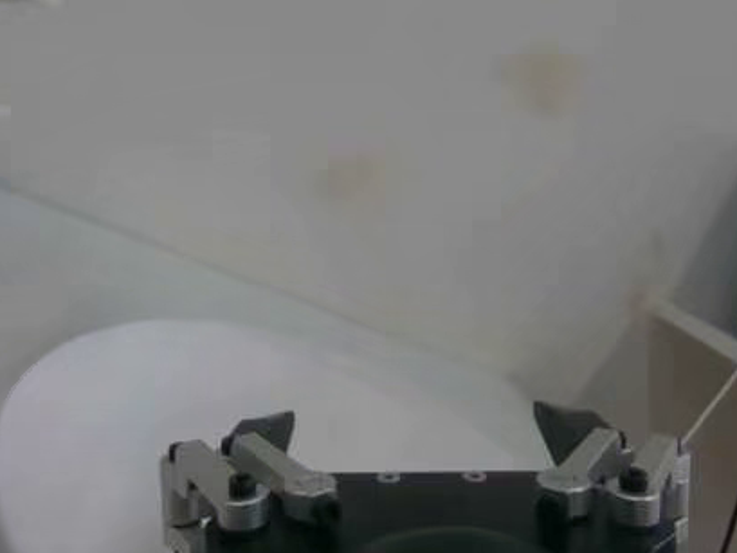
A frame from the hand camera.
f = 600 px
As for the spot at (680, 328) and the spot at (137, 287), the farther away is the spot at (680, 328).
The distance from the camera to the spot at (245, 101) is sixty-one centimetres.
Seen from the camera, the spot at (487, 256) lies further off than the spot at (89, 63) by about nine centimetres.
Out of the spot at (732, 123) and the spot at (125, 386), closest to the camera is the spot at (125, 386).
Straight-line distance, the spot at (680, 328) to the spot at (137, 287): fifty-six centimetres.
